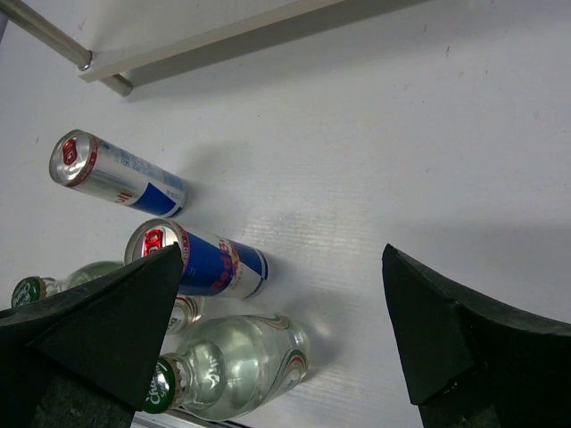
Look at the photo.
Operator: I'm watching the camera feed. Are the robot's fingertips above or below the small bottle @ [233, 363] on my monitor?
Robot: In the picture, the robot's fingertips are above the small bottle @ [233, 363].
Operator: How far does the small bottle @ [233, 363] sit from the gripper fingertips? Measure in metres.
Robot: approx 0.097 metres
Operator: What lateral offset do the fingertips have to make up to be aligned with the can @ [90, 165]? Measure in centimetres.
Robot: For the can @ [90, 165]: 16.9 centimetres left.
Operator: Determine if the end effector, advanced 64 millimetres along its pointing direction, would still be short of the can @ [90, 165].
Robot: Yes.
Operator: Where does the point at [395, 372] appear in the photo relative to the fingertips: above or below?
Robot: In the photo, the point at [395, 372] is below the fingertips.
